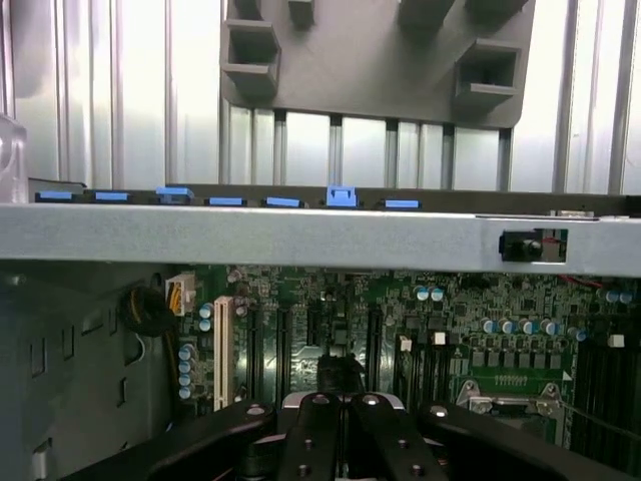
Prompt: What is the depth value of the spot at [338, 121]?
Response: The image puts the spot at [338, 121] at a depth of 27.6 centimeters.

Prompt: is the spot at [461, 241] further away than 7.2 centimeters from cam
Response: Yes.

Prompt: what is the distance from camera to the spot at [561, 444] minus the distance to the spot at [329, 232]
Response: The range offset of the spot at [561, 444] beyond the spot at [329, 232] is 15.5 centimeters.

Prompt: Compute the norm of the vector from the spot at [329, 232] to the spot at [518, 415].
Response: The 3D distance between the spot at [329, 232] and the spot at [518, 415] comes to 23.6 centimeters.

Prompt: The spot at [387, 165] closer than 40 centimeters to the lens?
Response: Yes.

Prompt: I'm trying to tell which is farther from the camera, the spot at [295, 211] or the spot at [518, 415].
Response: Comparing how far the spot at [295, 211] and the spot at [518, 415] are from the camera, the farther is the spot at [518, 415].

